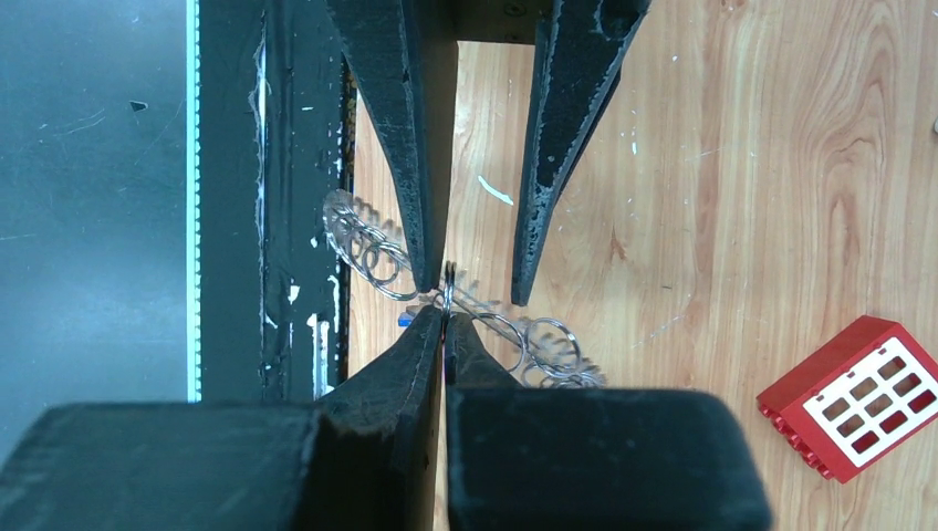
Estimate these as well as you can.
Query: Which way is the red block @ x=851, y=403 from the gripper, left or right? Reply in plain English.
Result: In this image, the red block @ x=851, y=403 sits on the gripper's right.
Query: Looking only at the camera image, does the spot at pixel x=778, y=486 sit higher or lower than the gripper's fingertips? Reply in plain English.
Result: In the camera image, the spot at pixel x=778, y=486 appears lower than the gripper's fingertips.
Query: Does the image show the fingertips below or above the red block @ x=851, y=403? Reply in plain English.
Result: The fingertips appear above the red block @ x=851, y=403 in the image.
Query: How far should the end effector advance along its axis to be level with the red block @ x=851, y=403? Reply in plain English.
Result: For the fingertips to be even with the red block @ x=851, y=403, the arm must advance 4.6 cm.
